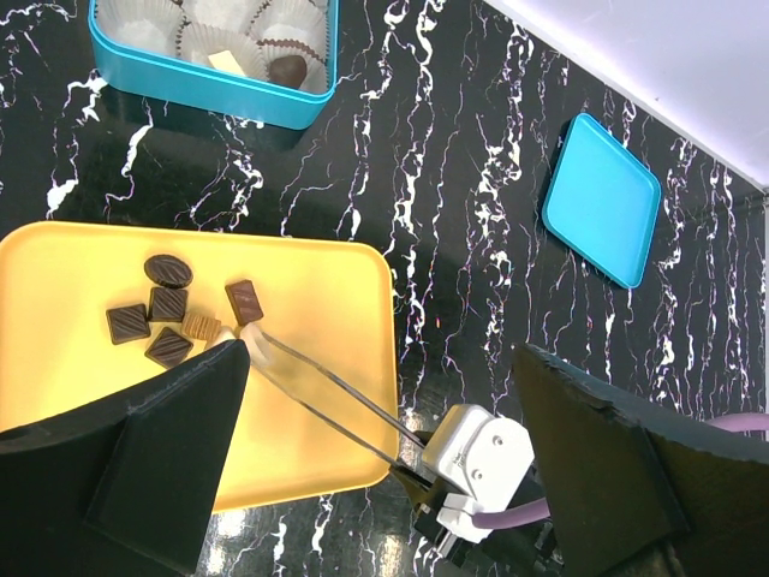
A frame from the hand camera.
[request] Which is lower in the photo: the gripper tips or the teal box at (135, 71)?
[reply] the gripper tips
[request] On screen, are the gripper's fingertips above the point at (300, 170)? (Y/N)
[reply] N
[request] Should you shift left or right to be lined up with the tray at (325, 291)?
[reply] left
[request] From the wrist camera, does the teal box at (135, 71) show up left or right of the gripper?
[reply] left
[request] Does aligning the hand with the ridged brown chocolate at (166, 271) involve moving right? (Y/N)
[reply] N
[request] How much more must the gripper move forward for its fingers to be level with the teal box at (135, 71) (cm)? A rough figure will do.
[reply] 27 centimetres
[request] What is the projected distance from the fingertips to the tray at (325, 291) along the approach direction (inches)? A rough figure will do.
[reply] 8 inches
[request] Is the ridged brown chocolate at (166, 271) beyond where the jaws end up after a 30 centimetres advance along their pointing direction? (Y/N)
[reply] N
